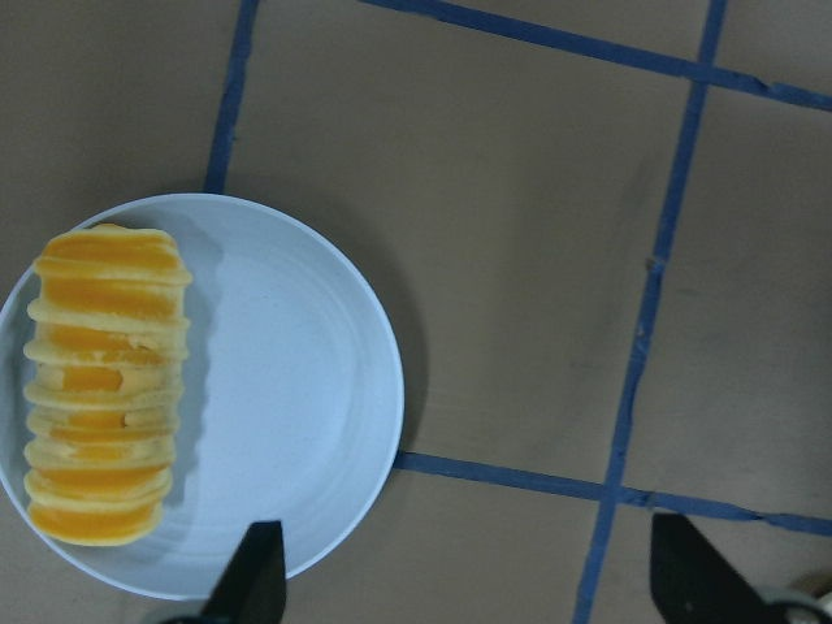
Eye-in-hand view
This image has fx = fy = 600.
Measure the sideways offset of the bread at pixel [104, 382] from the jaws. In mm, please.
151 millimetres to the left

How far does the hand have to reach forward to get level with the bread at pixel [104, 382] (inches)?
4.3 inches

